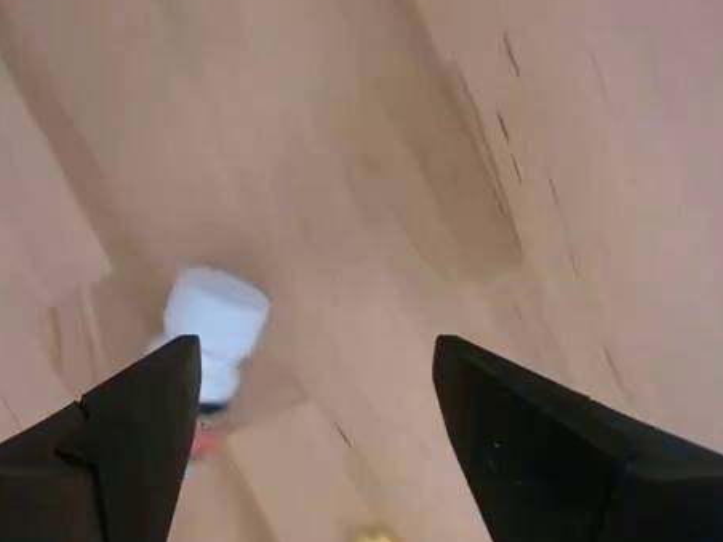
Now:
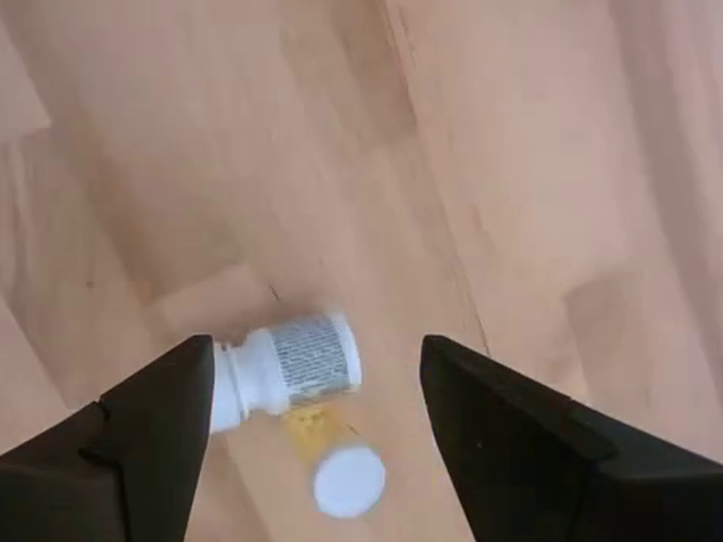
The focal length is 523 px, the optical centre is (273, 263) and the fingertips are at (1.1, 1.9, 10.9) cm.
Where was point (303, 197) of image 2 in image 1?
[373, 337]
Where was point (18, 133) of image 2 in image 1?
[87, 280]
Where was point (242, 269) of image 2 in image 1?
[306, 407]
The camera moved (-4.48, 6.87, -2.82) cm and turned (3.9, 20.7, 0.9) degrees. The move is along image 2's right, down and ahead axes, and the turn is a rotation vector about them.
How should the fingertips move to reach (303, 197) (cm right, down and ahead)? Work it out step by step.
In image 1: (373, 337)
Lens distortion: small
With the camera's turn undone = (373, 337) rotated by (-3.9, -20.7, -0.9) degrees = (183, 374)
Disparity in y = 374 - 197 = 177 px
Pixels from centre = 374 - 263 = 111 px
Depth = (focal length * move down - pixels from centre * move ahead) / disparity = (523 * 6.87 - 111 * (-2.82)) / 177 = (3593.01 - (-313.02)) / 177 = 3906.03 / 177 = 22.1 cm
Right of the camera = (x - centre x) * depth / focal length = (303 - 273) * 22.1 / 523 = 1.3 cm
Down from the camera = (y - centre y) * depth / focal length = (197 - 263) * 22.1 / 523 = -2.8 cm
From the fingertips = (right, down, depth) - fingertips = (1.3, -2.8, 22.1) - (1.1, 1.9, 10.9) = (0.2, -4.7, 11.2) cm
If I closed now, would that point be between the fingertips? no
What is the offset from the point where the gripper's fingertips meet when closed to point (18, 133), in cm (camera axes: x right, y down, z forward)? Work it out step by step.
In image 1: (87, 280)
Lens distortion: small
With the camera's turn undone = (87, 280) rotated by (-3.9, -20.7, -0.9) degrees = (-171, 330)
Disparity in y = 330 - 133 = 197 px
Pixels from centre = 330 - 263 = 67 px
Depth = (focal length * move down - pixels from centre * move ahead) / disparity = (523 * 6.87 - 67 * (-2.82)) / 197 = (3593.01 - (-188.94)) / 197 = 3781.95 / 197 = 19.2 cm
Right of the camera = (x - centre x) * depth / focal length = (18 - 273) * 19.2 / 523 = -9.4 cm
Down from the camera = (y - centre y) * depth / focal length = (133 - 263) * 19.2 / 523 = -4.8 cm
From the fingertips = (right, down, depth) - fingertips = (-9.4, -4.8, 19.2) - (1.1, 1.9, 10.9) = (-10.5, -6.7, 8.3) cm
If I closed now, would that point be between the fingertips? no
